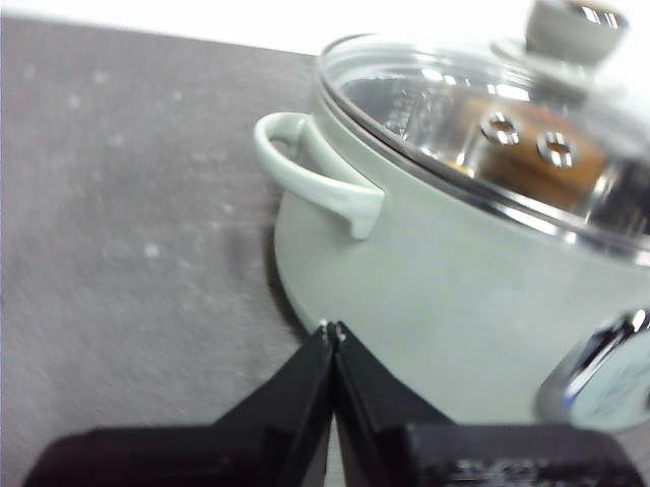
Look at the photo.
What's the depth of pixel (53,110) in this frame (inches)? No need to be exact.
Approximately 16 inches.
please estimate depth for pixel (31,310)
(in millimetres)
Approximately 247 millimetres.
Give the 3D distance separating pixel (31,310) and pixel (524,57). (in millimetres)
Approximately 289 millimetres.
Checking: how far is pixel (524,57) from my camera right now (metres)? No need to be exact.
Approximately 0.24 metres.
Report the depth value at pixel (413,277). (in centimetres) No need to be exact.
Approximately 20 centimetres.
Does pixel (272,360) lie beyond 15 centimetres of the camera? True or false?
True.
